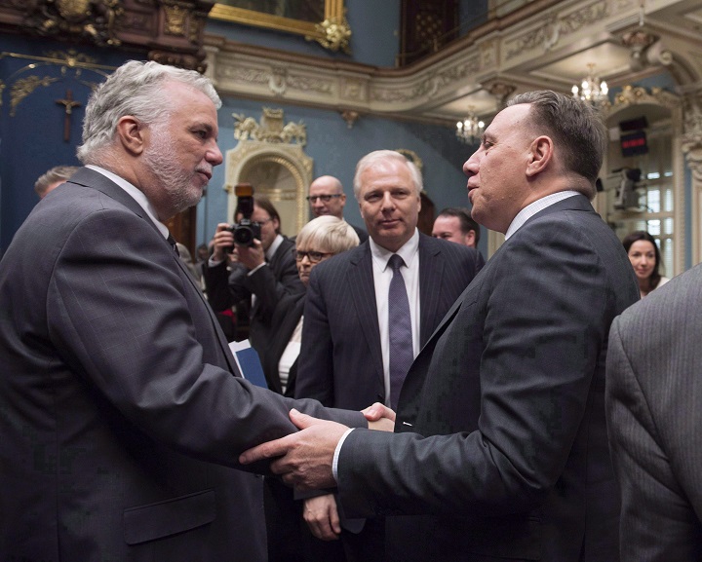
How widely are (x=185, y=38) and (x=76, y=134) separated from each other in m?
1.40

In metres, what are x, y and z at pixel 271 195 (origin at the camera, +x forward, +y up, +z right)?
(11.72, 1.51, -1.40)

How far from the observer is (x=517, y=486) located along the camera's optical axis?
46.3 inches

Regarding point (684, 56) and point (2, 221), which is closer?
point (2, 221)

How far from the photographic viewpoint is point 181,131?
160 cm

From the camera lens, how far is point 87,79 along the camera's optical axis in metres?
6.17

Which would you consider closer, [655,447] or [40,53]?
[655,447]

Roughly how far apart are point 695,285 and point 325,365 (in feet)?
5.82

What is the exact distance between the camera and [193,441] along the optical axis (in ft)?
4.31

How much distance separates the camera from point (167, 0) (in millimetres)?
6301

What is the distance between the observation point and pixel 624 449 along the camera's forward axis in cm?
72

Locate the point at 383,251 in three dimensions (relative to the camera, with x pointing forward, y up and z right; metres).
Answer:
(2.47, 0.11, 0.12)

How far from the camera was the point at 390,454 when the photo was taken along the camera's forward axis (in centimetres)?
129

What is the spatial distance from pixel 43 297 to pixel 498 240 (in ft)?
36.1

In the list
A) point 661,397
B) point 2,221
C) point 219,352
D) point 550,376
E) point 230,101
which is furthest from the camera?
point 230,101

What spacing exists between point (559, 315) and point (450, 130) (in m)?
12.0

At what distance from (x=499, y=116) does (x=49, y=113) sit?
5648 mm

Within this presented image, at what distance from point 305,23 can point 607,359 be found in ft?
38.4

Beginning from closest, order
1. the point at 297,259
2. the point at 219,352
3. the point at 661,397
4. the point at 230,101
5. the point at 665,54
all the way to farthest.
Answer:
the point at 661,397
the point at 219,352
the point at 297,259
the point at 665,54
the point at 230,101

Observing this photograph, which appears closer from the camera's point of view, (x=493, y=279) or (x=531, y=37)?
(x=493, y=279)

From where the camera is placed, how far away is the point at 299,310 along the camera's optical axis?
291 centimetres

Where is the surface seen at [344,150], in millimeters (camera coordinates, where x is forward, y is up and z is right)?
(11797, 2315, -112)

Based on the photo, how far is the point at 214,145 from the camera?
172 cm
